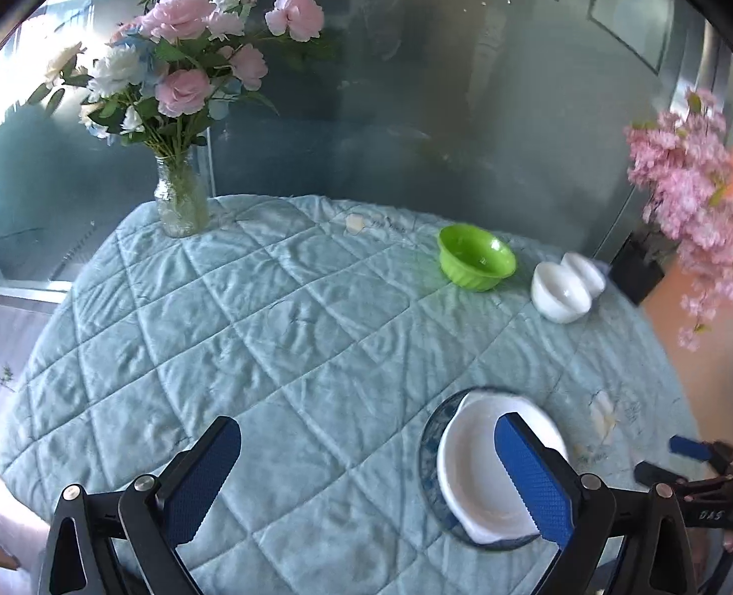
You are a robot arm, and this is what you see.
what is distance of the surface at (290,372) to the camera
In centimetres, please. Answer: 30.7 cm
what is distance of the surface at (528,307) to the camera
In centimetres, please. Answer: 43.7 cm
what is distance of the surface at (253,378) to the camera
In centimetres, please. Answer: 29.4 cm
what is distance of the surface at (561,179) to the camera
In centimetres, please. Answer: 60.4 cm
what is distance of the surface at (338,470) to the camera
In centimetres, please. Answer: 24.3 cm
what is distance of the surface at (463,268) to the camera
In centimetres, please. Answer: 40.3 cm
